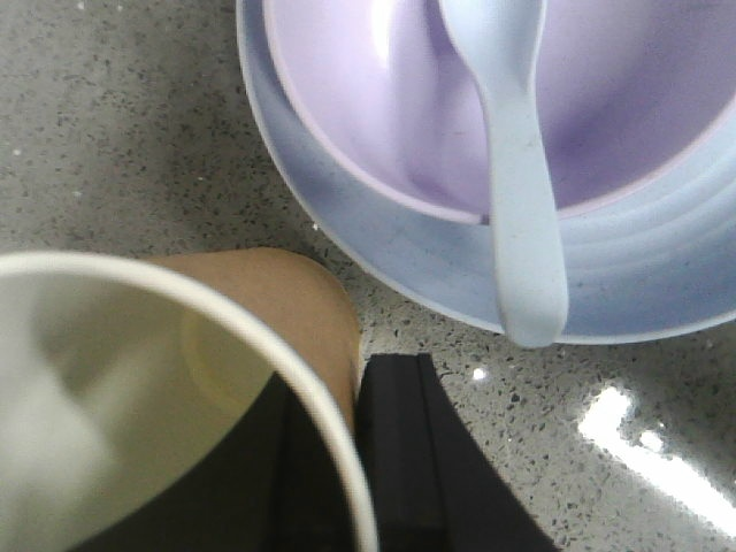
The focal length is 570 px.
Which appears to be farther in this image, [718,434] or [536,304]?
[718,434]

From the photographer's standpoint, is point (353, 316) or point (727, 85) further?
point (353, 316)

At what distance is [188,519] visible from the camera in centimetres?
6.3

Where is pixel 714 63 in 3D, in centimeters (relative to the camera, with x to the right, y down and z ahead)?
(9.3, -4.9, 14.8)

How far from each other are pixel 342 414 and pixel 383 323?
149 millimetres

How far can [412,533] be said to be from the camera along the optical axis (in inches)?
2.76

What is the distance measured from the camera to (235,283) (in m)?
0.10

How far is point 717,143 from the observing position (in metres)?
0.20

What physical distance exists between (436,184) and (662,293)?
0.264 feet

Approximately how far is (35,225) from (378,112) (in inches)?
6.18

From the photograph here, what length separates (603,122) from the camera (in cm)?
17.8

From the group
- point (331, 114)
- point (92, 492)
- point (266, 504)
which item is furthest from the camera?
point (331, 114)

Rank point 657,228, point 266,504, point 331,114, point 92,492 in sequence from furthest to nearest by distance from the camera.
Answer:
point 657,228, point 331,114, point 92,492, point 266,504

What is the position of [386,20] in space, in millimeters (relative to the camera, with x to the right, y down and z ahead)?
(11, -83, 203)

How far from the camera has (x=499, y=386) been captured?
0.694 feet

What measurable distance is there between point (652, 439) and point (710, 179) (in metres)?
0.09

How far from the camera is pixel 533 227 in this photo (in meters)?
0.14

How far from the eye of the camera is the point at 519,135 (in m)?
0.15

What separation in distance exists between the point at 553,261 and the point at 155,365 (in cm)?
10.9

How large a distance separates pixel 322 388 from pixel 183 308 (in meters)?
0.11

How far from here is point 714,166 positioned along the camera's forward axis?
19.5cm

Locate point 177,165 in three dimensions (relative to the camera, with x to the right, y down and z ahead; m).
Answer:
(-0.072, -0.036, 0.233)

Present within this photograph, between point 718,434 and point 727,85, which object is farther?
point 718,434
